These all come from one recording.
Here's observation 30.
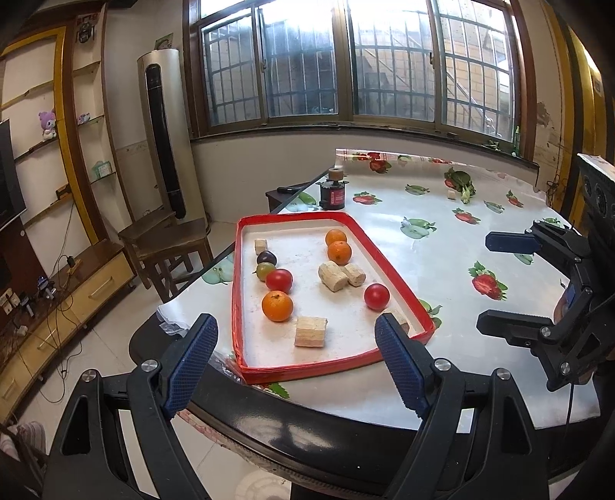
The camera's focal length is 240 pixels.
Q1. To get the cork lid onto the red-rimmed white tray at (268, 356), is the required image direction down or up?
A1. down

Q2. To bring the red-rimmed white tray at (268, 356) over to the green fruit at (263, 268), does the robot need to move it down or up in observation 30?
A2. up

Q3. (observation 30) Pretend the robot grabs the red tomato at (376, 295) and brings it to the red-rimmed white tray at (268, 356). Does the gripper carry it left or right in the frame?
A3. left

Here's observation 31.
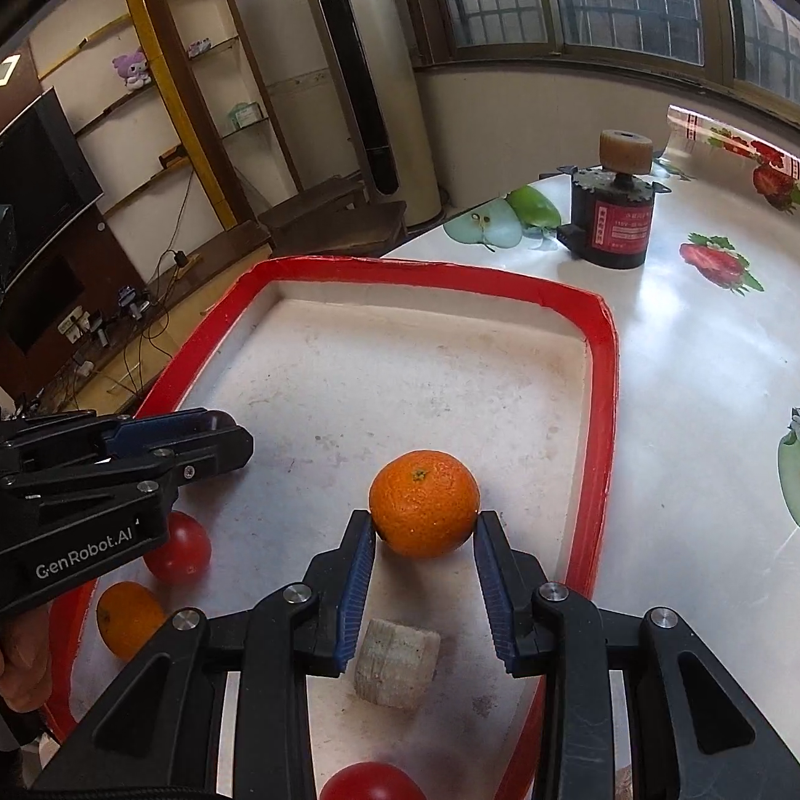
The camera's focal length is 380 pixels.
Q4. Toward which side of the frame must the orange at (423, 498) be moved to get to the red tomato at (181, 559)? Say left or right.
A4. left

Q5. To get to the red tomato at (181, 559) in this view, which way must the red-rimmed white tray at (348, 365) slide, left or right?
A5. left

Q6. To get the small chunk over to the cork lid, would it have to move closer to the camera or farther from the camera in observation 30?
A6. farther

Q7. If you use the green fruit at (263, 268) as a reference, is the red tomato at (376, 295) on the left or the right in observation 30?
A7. right

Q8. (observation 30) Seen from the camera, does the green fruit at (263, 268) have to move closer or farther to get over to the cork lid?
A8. farther

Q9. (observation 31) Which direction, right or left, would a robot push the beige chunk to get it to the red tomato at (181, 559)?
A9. left

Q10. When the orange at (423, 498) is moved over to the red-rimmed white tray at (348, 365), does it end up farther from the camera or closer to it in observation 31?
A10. farther

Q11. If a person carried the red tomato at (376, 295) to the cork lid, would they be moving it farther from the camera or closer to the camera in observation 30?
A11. farther

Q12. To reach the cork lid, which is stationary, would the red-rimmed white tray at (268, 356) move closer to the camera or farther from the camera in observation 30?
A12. farther

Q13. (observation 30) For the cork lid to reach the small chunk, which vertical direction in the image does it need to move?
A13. down

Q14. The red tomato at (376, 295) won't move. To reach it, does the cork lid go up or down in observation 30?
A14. down

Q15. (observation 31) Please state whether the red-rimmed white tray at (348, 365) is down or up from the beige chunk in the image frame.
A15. up

